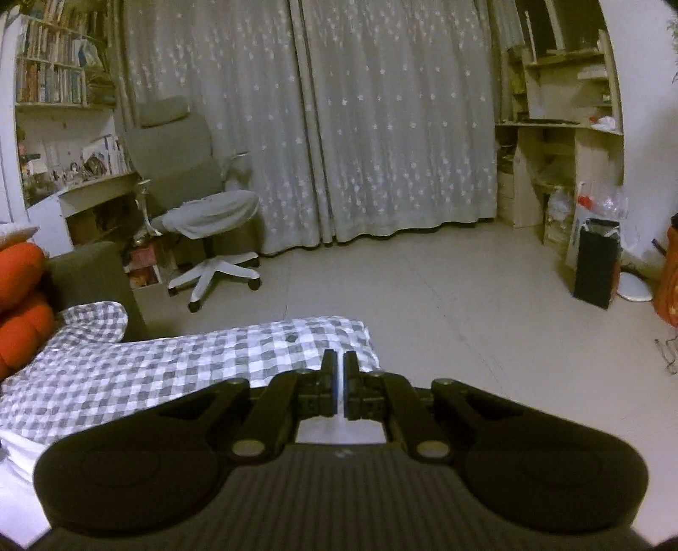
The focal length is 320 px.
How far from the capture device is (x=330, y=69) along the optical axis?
1427 mm

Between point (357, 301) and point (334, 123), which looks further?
point (334, 123)

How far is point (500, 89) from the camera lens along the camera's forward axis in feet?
5.335

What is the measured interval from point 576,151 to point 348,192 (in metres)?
1.238

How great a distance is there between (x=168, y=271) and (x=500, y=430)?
78.81 inches

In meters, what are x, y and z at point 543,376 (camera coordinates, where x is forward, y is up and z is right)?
(0.717, -0.261, 0.566)

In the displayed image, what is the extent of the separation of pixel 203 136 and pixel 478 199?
66.02 inches

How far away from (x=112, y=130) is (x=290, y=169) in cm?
126.0

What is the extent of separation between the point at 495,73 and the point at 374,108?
0.947 metres

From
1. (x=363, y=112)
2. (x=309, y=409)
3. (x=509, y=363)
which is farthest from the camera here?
(x=363, y=112)

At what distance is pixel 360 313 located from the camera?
1.172m

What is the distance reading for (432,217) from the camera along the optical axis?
5.941 feet

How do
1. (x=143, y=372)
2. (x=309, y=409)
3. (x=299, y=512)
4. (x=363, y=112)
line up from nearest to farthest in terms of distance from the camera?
(x=299, y=512) < (x=309, y=409) < (x=143, y=372) < (x=363, y=112)

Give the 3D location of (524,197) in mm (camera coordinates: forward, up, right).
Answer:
(1673, 531, 1149)

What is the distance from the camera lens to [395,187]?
1.723m

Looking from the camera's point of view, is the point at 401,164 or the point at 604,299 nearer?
the point at 604,299

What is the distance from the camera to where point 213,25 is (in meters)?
1.254

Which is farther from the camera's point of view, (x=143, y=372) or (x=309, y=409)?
(x=143, y=372)

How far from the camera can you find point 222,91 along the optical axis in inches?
56.82

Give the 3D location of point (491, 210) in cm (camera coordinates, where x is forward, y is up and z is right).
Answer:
(183.2, 46.2, 97.6)

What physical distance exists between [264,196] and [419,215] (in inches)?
35.64

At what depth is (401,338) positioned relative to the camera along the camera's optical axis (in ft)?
3.270

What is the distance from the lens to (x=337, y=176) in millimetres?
1658
